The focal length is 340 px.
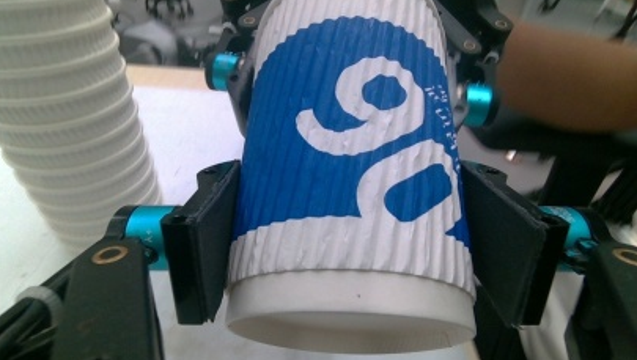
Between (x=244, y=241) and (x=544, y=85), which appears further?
(x=544, y=85)

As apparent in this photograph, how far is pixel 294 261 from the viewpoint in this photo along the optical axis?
0.242ft

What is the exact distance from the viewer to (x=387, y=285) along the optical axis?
0.070 meters

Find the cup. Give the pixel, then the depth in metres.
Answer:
(353, 164), 0.080 metres

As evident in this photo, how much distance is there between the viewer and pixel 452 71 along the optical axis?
14.7cm

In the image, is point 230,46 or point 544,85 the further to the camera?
point 544,85

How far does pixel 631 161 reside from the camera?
367 mm

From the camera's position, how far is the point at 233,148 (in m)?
0.380

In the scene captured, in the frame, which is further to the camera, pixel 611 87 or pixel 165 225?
pixel 611 87

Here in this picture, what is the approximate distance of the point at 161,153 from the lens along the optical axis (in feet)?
1.187

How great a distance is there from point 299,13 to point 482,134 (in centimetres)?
32.9

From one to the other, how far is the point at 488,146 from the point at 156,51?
1897mm

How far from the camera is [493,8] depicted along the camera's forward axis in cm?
15.0

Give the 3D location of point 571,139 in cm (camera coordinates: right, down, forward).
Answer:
(26.8, -4.3, 36.0)

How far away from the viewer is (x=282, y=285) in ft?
0.242

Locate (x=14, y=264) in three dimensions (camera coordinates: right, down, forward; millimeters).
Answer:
(-222, 62, 246)

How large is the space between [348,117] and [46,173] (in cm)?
19.8

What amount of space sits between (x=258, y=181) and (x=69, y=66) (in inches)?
5.79
